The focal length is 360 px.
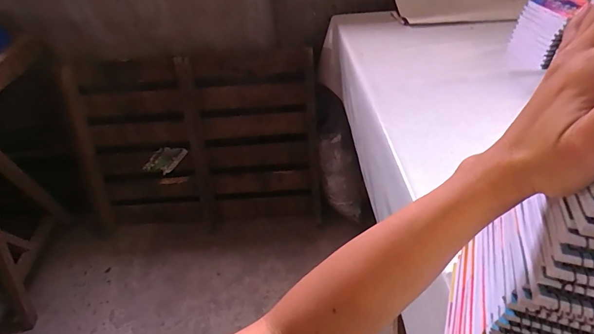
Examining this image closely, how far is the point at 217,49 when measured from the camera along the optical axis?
1264 millimetres

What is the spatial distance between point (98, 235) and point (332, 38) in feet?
3.968

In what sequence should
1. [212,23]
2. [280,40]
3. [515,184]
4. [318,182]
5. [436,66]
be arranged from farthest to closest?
[318,182]
[280,40]
[212,23]
[436,66]
[515,184]

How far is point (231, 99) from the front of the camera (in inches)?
54.64

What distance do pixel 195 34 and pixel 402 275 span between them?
1.150 metres

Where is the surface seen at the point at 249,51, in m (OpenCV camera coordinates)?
(-0.173, -0.416, 1.295)

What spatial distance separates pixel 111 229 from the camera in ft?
4.881

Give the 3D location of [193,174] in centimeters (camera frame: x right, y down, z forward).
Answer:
(-43.7, 3.0, 150.4)

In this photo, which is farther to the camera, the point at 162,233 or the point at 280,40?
the point at 162,233

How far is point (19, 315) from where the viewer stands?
1253 millimetres

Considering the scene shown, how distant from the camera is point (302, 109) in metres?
1.383

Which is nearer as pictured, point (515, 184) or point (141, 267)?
point (515, 184)

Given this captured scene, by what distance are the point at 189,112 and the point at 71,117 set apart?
0.453m

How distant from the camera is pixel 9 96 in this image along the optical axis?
131.1cm

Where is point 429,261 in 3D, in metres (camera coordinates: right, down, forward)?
(0.089, 0.063, 0.241)

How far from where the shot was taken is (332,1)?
122.6 cm

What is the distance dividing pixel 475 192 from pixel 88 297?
59.21 inches

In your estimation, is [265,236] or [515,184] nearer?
[515,184]

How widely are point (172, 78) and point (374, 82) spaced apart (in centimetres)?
82.0

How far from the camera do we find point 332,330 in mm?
259

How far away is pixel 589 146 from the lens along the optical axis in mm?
169

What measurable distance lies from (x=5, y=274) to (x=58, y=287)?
0.187 metres

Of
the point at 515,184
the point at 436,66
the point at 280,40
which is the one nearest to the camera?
the point at 515,184
